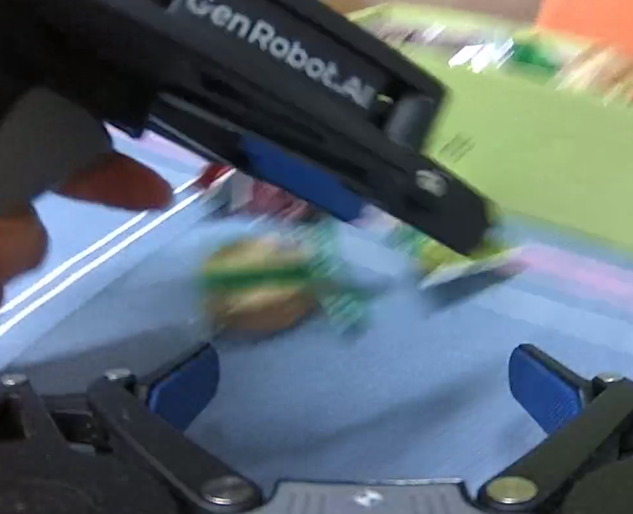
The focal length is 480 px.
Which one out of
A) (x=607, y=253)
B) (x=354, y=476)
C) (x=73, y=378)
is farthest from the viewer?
(x=607, y=253)

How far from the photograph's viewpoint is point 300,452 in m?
0.165

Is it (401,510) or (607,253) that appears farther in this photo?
(607,253)

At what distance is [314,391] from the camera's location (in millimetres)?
186

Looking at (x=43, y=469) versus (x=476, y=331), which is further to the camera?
(x=476, y=331)

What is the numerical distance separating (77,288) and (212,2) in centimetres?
21.8

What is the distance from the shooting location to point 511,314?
0.213 m

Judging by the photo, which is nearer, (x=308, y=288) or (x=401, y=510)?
(x=401, y=510)

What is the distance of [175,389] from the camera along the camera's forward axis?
10.3 cm

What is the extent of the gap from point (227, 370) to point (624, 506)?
0.167 meters

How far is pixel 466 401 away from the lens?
0.178 meters

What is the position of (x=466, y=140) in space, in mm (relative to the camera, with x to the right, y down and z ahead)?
(83, -65, 256)

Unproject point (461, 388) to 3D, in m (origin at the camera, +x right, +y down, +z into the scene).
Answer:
(0.057, 0.053, 0.183)

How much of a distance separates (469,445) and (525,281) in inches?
4.01

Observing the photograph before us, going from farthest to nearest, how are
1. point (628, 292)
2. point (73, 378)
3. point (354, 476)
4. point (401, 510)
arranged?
point (628, 292) → point (73, 378) → point (354, 476) → point (401, 510)

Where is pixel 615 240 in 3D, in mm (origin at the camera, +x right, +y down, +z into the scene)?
(170, -8, 239)

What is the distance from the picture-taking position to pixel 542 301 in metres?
0.219

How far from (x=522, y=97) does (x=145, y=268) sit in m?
0.217

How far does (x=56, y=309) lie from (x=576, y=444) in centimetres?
23.5

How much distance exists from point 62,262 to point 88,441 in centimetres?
19.8

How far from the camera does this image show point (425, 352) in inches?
7.84

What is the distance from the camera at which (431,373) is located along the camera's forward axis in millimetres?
189

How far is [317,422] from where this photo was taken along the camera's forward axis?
6.88 inches
